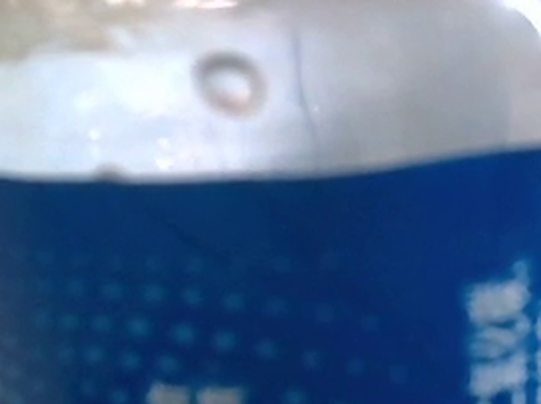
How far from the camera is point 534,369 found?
45 millimetres

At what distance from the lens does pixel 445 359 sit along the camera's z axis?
0.046 meters

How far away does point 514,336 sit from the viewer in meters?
0.045

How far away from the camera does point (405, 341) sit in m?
0.046

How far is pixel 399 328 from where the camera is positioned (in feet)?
0.151

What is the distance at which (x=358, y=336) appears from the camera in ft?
0.153

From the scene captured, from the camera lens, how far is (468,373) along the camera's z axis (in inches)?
1.80

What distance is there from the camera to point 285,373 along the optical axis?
0.155 ft

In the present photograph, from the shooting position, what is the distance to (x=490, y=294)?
0.148 feet
